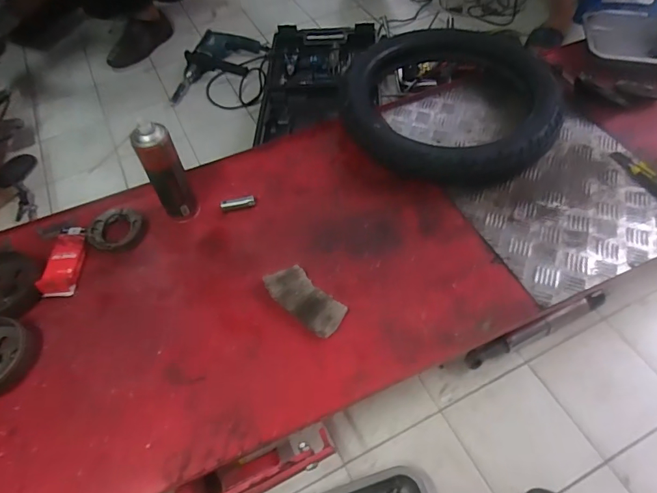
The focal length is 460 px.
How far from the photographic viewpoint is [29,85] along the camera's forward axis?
174.6cm

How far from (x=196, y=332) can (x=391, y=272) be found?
0.36m

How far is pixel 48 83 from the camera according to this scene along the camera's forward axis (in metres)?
1.79

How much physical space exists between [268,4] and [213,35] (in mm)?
414

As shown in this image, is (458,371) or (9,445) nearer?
(9,445)

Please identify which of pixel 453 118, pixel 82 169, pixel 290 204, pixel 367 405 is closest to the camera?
pixel 367 405

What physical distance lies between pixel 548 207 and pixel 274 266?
1.798 feet

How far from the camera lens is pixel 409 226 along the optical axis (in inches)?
34.77

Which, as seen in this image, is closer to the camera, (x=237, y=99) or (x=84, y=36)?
(x=237, y=99)

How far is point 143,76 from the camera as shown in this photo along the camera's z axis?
62.11 inches

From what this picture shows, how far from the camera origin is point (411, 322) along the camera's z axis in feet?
2.51

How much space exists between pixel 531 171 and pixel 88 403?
3.045ft

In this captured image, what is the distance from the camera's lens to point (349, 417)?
2.788 feet

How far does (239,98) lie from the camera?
1.47 meters

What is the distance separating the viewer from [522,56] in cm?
115.5

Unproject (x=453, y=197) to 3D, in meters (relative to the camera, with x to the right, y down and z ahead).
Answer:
(0.248, -0.098, 0.908)

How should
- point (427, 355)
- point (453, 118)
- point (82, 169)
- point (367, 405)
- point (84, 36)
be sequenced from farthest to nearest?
point (84, 36) → point (82, 169) → point (453, 118) → point (367, 405) → point (427, 355)

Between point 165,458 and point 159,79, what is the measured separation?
1306 mm

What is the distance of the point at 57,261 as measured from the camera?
85.4 cm

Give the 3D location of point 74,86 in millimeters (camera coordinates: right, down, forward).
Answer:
(-1032, -651, 1853)

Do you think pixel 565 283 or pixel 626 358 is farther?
pixel 626 358

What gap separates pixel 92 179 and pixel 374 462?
1.17m

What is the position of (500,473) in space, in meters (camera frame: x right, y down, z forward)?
(0.301, 0.397, 0.799)
